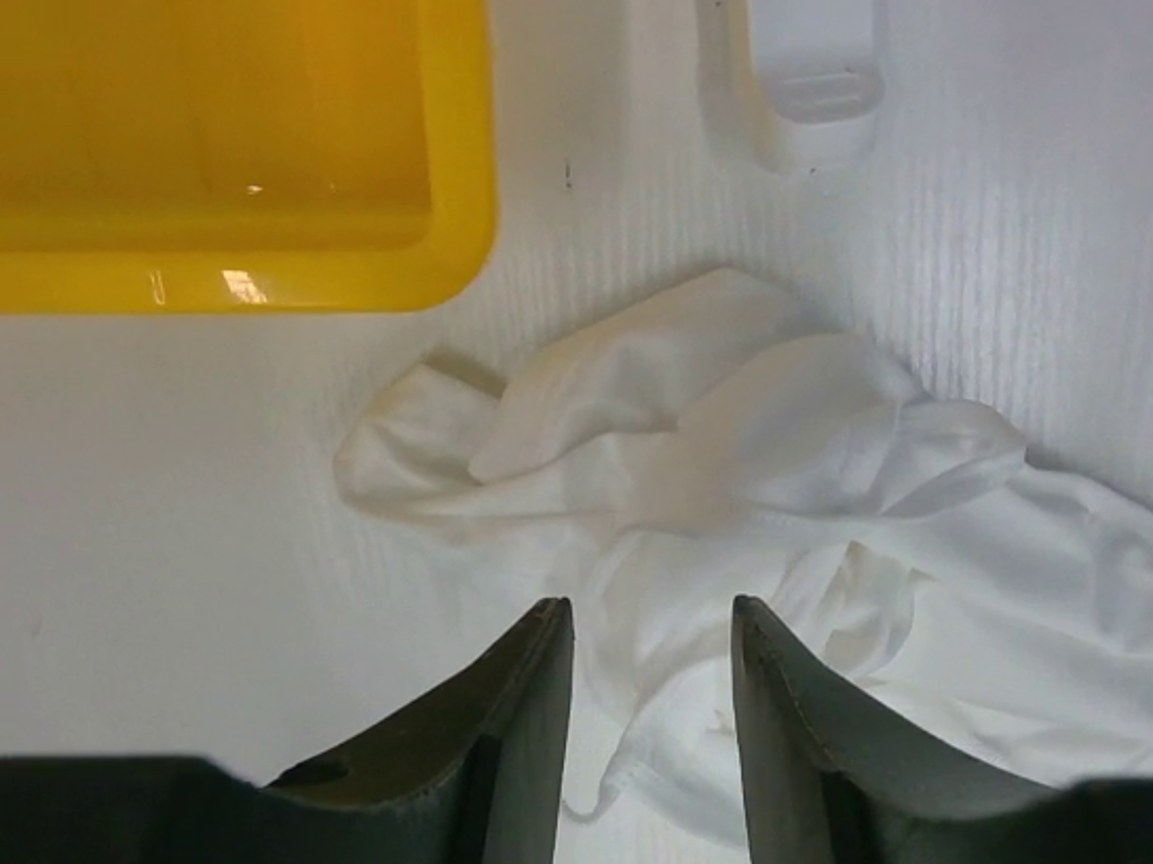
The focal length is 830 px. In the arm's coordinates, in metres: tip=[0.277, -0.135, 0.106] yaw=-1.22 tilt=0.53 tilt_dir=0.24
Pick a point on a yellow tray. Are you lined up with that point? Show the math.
Yellow tray: at (172, 157)
Going straight down, the gripper lands at: (635, 487)
Offset right in the picture ≈ -0.112 m
Offset up in the picture ≈ 0.084 m
Picture right, in the arm's axes = (cos(yaw), sin(yaw)) = (cos(-1.22), sin(-1.22)) = (0.344, -0.939)
Picture up, in the arm's axes = (-sin(yaw), cos(yaw)) = (0.939, 0.344)
Move = offset right * picture right + offset up * picture up = -0.112 * (0.344, -0.939) + 0.084 * (0.939, 0.344) = (0.040, 0.134) m
Target = tip + move = (0.277, -0.135) + (0.040, 0.134) = (0.317, -0.001) m
Length of the move = sqrt(0.040^2 + 0.134^2) = 0.140 m
Lined up (within 0.02 m)? 0.140 >= 0.02, so no
